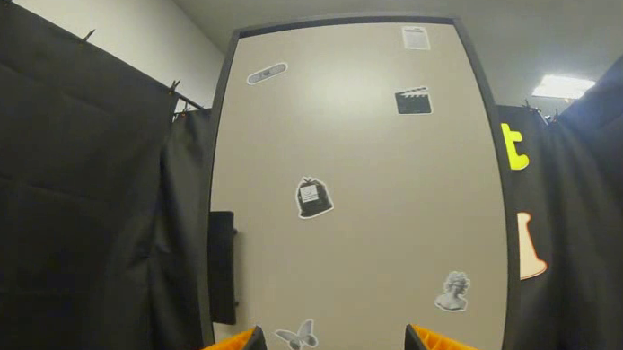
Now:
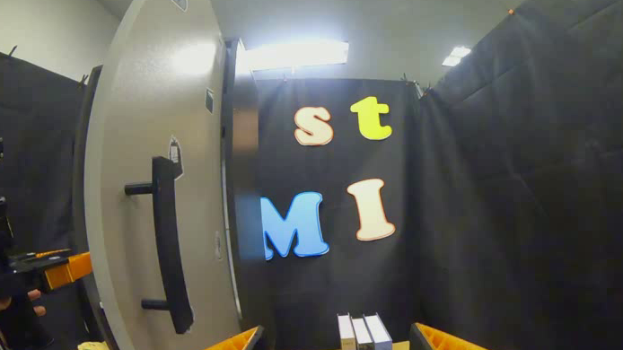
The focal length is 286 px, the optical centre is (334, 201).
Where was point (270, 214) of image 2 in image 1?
hidden
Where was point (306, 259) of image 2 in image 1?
hidden
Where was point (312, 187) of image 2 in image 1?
hidden
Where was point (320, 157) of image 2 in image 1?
hidden
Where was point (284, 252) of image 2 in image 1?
hidden
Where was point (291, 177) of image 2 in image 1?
hidden
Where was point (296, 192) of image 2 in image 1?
hidden
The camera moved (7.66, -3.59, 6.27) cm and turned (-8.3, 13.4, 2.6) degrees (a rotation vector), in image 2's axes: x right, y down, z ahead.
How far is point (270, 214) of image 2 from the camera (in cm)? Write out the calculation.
In image 1: hidden, so can't triangulate
Estimated depth ≈ 103.7 cm
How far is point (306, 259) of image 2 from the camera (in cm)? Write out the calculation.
In image 1: hidden, so can't triangulate
Estimated depth ≈ 101.2 cm
